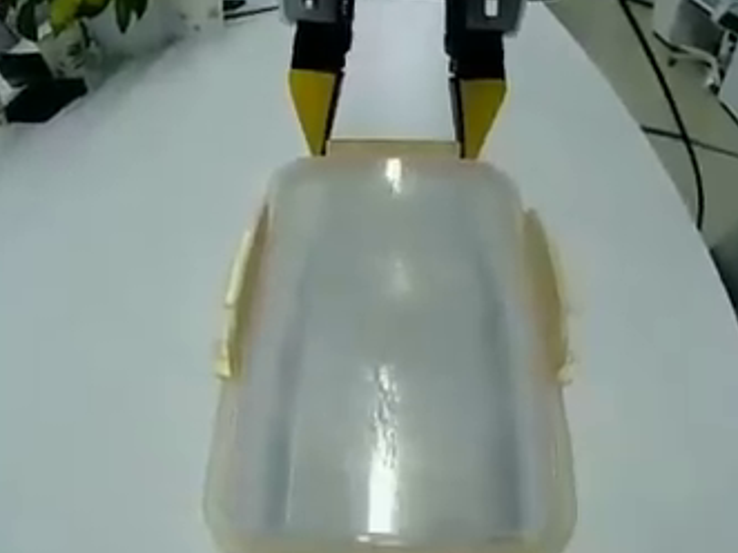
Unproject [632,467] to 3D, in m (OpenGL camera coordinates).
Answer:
(0.124, -0.084, -0.183)

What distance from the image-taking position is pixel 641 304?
9.64 inches

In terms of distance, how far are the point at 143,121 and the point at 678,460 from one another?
49.2 centimetres

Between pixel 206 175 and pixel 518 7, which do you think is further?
pixel 206 175

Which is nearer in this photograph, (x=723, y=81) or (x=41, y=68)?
(x=41, y=68)

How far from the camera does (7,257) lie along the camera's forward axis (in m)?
0.302

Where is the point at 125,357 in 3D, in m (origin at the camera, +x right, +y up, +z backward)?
(-0.134, -0.039, -0.234)

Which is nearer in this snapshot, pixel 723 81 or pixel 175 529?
pixel 175 529

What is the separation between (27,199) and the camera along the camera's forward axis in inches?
13.82

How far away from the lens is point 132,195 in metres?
0.327

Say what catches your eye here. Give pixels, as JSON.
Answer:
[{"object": "clear plastic container", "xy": [389, 377]}]

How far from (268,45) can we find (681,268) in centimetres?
47.0

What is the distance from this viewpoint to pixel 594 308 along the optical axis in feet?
0.797

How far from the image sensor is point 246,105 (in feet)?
1.303

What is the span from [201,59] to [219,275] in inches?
14.17

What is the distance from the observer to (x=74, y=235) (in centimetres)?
30.6

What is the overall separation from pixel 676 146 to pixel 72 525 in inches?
92.60

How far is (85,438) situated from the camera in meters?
0.203
